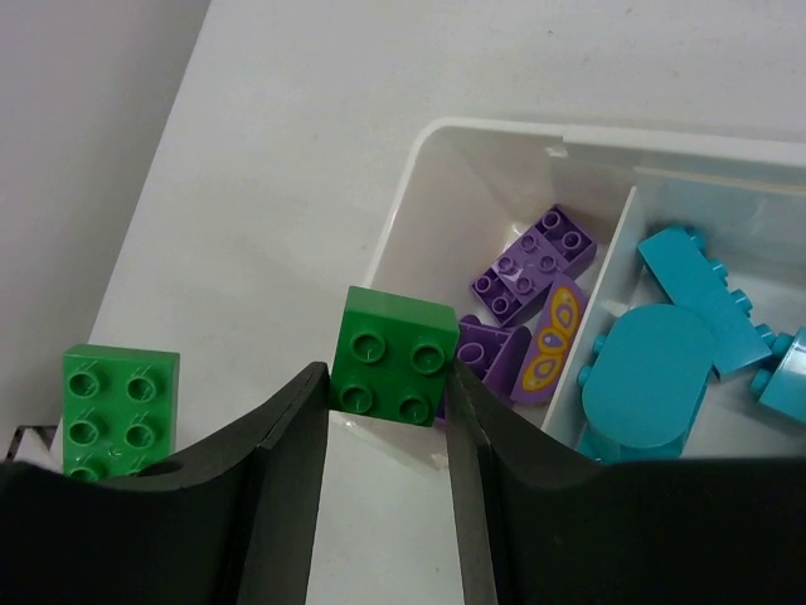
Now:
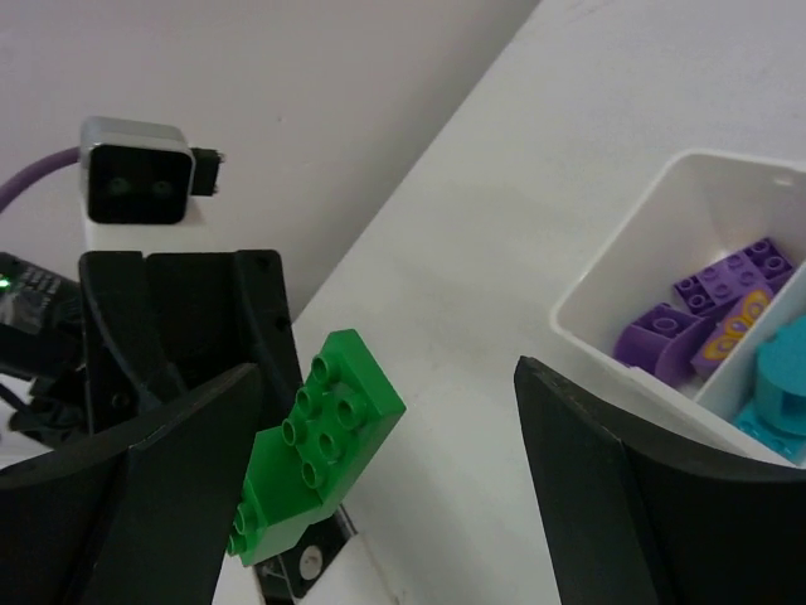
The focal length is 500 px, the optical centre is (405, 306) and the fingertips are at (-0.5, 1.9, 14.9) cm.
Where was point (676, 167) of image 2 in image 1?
[429, 143]
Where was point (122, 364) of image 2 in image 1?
out of view
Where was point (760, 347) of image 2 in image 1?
[582, 374]
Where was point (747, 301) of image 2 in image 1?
[554, 303]
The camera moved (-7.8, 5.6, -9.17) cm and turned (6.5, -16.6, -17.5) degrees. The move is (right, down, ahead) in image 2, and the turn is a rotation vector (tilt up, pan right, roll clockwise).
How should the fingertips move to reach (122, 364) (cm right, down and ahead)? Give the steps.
In image 1: out of view, so can't triangulate
Estimated depth ≈ 18.3 cm
Right of the camera ≈ -10.5 cm
Down from the camera ≈ 2.2 cm
Offset = (right, down, depth) - fingertips = (-10.5, 2.2, 18.3) - (-0.5, 1.9, 14.9) = (-10.0, 0.3, 3.4) cm
Would closing now pinch that exact spot? no
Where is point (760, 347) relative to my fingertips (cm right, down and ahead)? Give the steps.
In image 1: (582, 374)
Lens distortion: small
Without the rotation = (582, 374) rotated by (-6.5, 16.6, 17.5) degrees = (730, 534)
Shift in y = 534 - 347 = 187 px
Pixels from centre = 534 - 306 = 228 px
Depth = (focal length * move down - pixels from centre * move ahead) / shift = (500 * 5.6 - 228 * (-9.17)) / 187 = (2800 - (-2090.76)) / 187 = 4890.76 / 187 = 26.2 cm
Right of the camera ≈ 18.9 cm
Down from the camera ≈ 2.2 cm
Offset = (right, down, depth) - fingertips = (18.9, 2.2, 26.2) - (-0.5, 1.9, 14.9) = (19.4, 0.3, 11.3) cm
Would closing now pinch that exact spot? no
